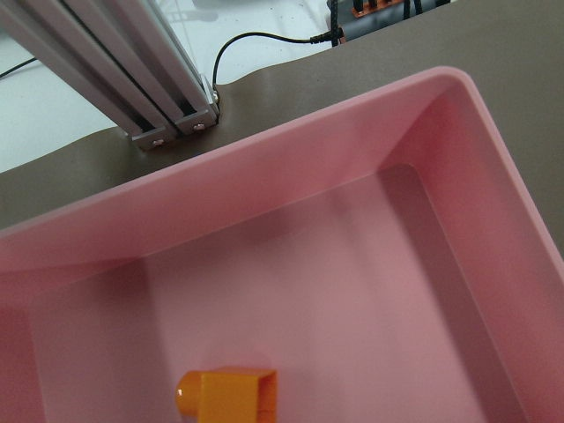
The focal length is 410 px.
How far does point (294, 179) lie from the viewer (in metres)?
0.256

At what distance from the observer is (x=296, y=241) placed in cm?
28.6

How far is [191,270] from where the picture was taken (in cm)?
29.2

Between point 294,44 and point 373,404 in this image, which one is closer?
point 373,404

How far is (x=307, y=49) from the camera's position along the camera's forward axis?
1.426 feet

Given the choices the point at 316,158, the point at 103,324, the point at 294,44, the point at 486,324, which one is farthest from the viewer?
the point at 294,44

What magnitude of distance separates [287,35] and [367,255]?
28.6 centimetres

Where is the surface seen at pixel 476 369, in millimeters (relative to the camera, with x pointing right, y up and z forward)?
(120, -99, 253)

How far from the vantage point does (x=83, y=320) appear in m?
0.295

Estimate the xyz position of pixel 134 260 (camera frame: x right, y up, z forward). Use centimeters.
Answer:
(-10.9, -3.7, 30.0)

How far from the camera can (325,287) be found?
0.908 feet

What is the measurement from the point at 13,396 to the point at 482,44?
41.0 centimetres

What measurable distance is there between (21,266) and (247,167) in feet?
0.502

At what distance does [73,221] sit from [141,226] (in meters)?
0.042

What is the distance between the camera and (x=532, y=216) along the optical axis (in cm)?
17.3

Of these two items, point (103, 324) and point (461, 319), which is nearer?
point (461, 319)

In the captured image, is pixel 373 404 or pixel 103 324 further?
pixel 103 324

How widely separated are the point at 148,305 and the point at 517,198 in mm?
240

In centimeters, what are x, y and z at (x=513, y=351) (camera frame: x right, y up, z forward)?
(13.5, -8.3, 23.8)

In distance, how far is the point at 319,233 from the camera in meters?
0.286

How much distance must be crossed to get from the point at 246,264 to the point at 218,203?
0.057 m

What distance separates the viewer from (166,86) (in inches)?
10.20

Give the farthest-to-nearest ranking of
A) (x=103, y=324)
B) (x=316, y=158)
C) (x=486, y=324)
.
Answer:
1. (x=103, y=324)
2. (x=486, y=324)
3. (x=316, y=158)
